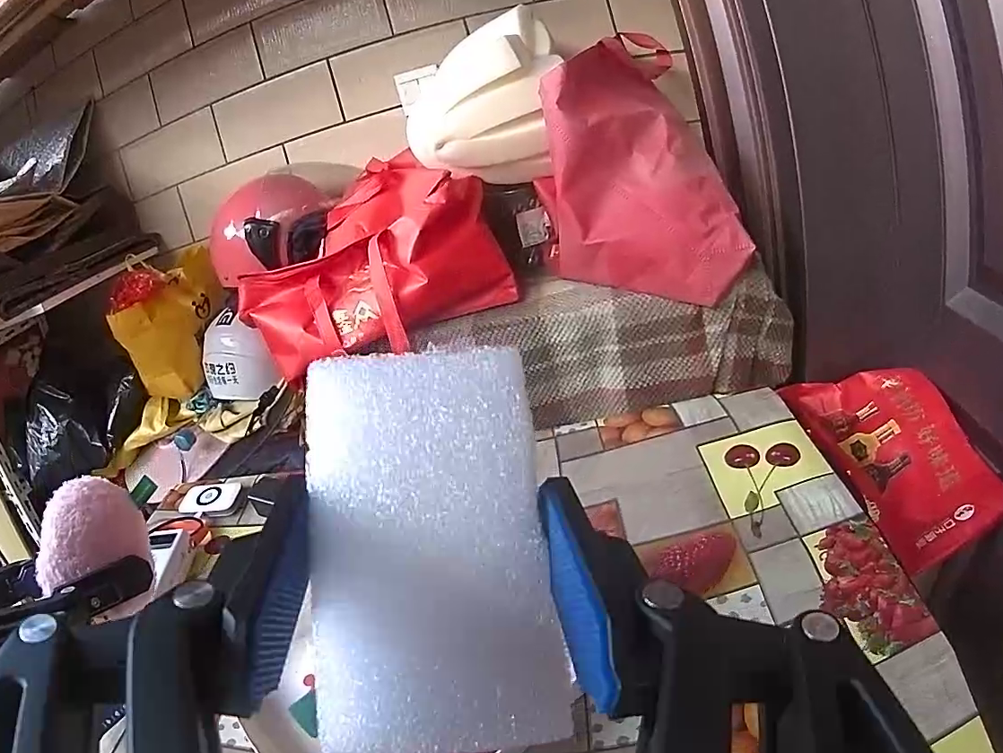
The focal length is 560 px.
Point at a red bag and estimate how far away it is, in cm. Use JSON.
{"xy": [412, 250], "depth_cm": 70.6}
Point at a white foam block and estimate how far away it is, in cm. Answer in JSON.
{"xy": [431, 602], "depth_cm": 10.6}
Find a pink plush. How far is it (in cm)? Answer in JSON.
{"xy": [92, 525], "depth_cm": 21.2}
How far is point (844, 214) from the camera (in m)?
0.560
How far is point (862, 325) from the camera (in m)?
0.607
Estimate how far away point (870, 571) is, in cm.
31.4
